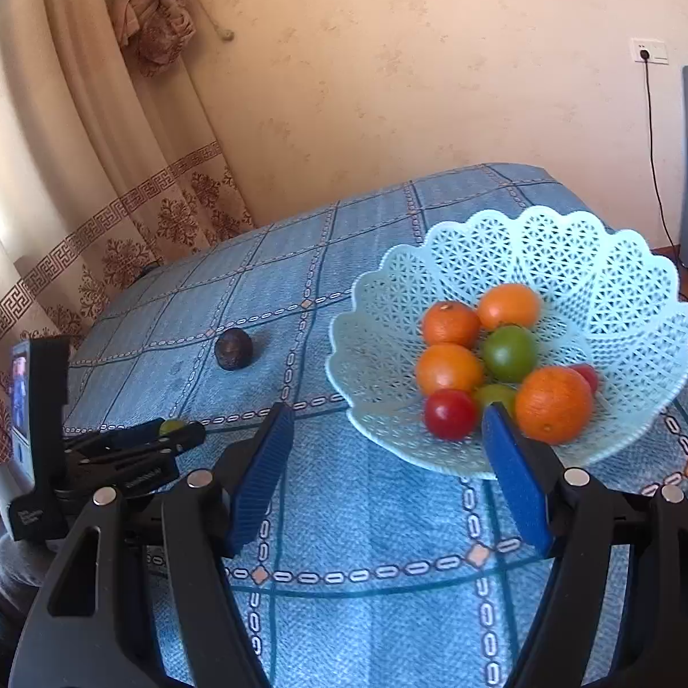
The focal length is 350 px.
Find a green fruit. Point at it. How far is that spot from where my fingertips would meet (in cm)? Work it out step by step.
Where the fingertips would meet: pixel (387, 416), depth ≈ 12.9 cm
Green fruit: pixel (510, 351), depth ≈ 19.1 cm
Forward = object depth - fingertip depth = 19.1 - 12.9 = 6.2 cm
Right of the fingertips ≈ 7.0 cm
Down from the fingertips ≈ -1.9 cm
Total distance = √(forward² + right² + down²) = √(6.2² + 7.0² + (-1.9)²) = 9.5 cm
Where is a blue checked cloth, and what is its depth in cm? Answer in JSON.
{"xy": [383, 573], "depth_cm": 14.7}
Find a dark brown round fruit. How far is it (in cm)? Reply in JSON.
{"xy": [234, 346], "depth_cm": 30.4}
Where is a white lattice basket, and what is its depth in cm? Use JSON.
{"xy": [615, 315], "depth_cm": 19.8}
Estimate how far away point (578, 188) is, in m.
1.07
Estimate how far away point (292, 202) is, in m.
1.17
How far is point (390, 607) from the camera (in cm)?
13.1
